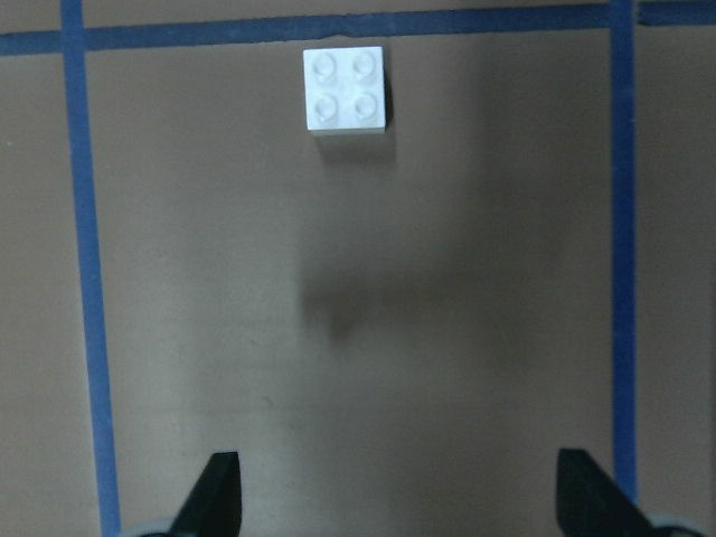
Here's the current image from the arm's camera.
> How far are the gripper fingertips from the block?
Around 14.3cm to the block.
